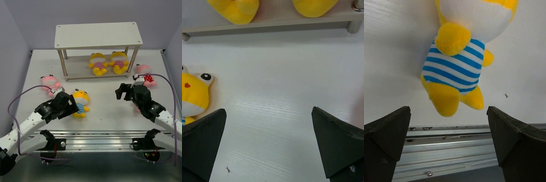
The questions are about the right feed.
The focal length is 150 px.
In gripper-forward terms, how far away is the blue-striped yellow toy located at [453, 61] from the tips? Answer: The blue-striped yellow toy located at [453, 61] is 4.6 cm ahead.
